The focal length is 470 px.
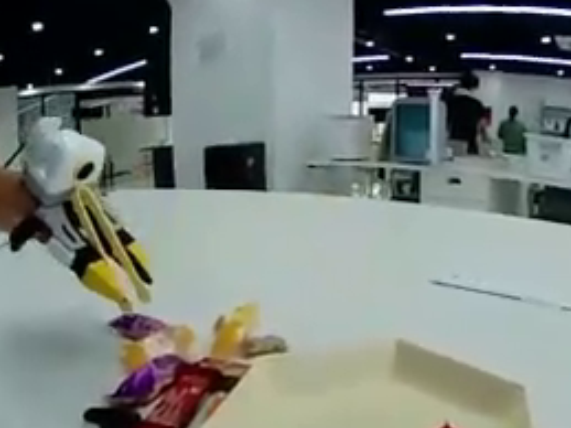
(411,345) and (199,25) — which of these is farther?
(199,25)

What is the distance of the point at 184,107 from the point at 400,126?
5.466ft

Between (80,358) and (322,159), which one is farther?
(322,159)

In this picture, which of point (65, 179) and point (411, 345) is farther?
point (65, 179)

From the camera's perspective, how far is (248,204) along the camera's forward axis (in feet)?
4.391

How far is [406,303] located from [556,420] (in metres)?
0.261

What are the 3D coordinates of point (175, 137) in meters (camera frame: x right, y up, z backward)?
(-0.861, 0.616, -3.541)

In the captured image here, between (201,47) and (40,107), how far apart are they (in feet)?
12.556

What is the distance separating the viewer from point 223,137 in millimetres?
3266

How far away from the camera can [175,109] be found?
351.6cm

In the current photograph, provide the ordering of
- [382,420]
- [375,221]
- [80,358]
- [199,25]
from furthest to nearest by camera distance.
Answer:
1. [199,25]
2. [375,221]
3. [80,358]
4. [382,420]

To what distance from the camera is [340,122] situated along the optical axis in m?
2.905

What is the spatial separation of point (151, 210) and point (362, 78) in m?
5.118

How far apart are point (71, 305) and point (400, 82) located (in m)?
5.888

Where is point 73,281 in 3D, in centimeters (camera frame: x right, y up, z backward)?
(-34.6, -9.2, -69.4)

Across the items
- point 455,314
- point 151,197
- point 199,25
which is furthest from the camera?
point 199,25

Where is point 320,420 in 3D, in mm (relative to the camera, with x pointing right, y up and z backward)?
(23, -143, -298)

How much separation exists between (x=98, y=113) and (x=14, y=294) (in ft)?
20.287

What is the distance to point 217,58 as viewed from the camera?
3.225 m

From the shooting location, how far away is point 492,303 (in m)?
0.511

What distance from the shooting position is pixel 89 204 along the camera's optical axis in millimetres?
462

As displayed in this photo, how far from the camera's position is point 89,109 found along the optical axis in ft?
20.192

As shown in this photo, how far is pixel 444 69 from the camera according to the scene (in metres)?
5.910
